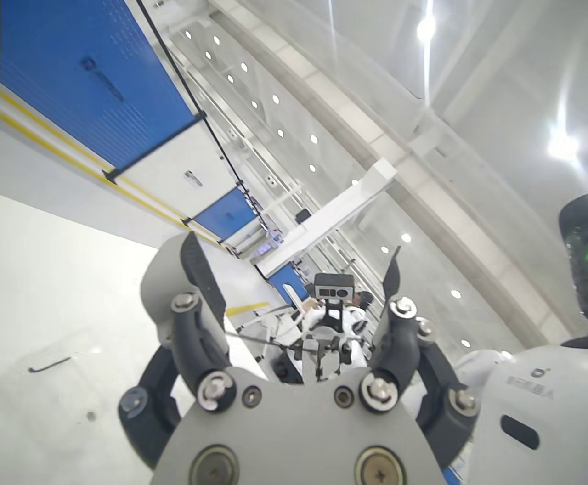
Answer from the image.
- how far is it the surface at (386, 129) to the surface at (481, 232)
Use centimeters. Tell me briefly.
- The surface at (386, 129) and the surface at (481, 232) are 346.3 centimeters apart.
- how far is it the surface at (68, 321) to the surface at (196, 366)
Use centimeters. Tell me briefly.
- The surface at (68, 321) and the surface at (196, 366) are 36.3 centimeters apart.
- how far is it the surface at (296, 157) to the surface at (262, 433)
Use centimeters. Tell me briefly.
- The surface at (296, 157) and the surface at (262, 433) are 810.4 centimeters apart.
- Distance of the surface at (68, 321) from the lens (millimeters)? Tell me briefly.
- Along the camera's viewing axis, the surface at (68, 321) is 286 millimeters out.
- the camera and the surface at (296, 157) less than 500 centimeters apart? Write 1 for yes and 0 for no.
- 0
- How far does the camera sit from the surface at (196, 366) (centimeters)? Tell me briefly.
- Along the camera's viewing axis, the surface at (196, 366) is 7.3 centimeters out.
